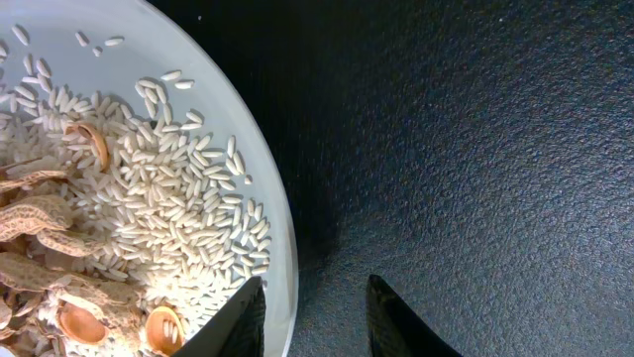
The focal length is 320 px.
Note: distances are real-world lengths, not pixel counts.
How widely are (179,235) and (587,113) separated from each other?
13.7cm

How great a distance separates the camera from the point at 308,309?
0.392 feet

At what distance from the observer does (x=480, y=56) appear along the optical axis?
9.8 centimetres

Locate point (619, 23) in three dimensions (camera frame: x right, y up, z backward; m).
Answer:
(0.086, 0.045, -0.091)

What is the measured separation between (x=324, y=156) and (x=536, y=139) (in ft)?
0.220

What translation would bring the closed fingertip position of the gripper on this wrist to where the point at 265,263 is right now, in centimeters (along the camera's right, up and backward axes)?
(-1.7, 0.5, -1.5)

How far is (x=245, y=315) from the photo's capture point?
0.072 meters

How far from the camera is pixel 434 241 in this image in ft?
0.358

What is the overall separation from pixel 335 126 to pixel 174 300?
85 mm

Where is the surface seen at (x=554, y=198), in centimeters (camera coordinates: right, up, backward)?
(7.6, -0.6, -10.2)

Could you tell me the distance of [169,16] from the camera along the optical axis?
108 mm

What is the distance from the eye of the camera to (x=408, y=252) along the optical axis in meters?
0.111

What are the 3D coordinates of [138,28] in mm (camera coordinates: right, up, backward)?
(-56, 47, -99)

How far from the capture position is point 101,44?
0.103 metres

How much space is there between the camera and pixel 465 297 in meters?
0.111

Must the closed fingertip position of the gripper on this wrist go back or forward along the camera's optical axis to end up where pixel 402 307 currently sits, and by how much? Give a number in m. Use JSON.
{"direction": "back", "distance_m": 0.024}

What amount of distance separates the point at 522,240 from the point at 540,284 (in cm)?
1.7

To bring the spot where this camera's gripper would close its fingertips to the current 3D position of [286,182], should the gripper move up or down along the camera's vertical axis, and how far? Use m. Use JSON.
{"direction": "up", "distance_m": 0.032}

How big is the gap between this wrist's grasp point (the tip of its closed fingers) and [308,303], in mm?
27

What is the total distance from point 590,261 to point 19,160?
200 millimetres

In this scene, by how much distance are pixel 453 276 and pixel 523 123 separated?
2.16 inches

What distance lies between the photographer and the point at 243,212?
10.8cm
